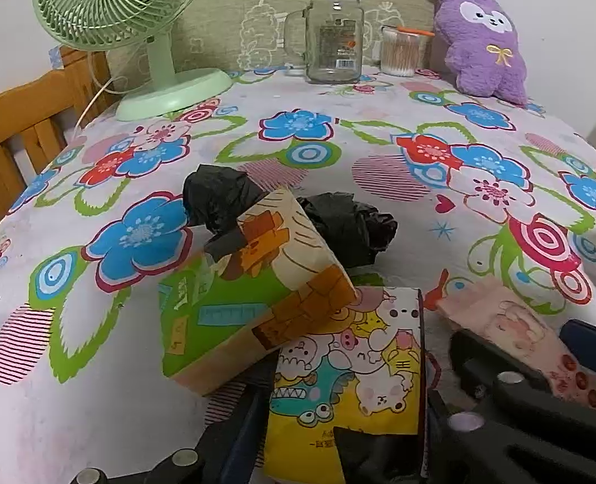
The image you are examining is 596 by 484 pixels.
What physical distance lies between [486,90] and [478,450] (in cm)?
49.3

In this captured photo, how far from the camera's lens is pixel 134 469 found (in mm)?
98

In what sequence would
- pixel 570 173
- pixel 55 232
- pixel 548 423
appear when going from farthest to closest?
pixel 570 173 → pixel 55 232 → pixel 548 423

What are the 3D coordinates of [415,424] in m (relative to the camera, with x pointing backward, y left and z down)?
(-0.084, -0.033, 0.052)

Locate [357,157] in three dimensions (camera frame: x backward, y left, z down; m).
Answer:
(-0.254, -0.044, -0.066)

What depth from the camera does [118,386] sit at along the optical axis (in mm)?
126

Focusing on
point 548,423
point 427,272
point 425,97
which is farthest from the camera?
point 425,97

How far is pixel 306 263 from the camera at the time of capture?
4.14 inches

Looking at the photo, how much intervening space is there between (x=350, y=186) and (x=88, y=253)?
17.8cm

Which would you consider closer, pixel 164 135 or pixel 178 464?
pixel 178 464

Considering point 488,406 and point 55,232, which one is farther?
point 55,232

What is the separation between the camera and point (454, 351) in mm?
112

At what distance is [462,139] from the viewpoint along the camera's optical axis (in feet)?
0.932

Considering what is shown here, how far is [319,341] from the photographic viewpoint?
10.8 cm

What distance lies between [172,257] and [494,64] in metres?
0.472

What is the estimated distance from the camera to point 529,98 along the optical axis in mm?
450

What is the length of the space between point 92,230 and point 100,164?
12.3 cm

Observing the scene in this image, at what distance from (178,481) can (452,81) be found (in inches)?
22.72

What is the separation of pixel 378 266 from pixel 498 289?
0.205 feet

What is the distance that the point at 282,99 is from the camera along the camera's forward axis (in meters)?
0.376

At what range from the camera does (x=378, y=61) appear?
20.56 inches

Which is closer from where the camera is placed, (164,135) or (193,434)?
(193,434)

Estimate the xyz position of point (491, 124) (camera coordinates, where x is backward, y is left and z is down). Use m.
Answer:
(-0.322, -0.205, -0.140)
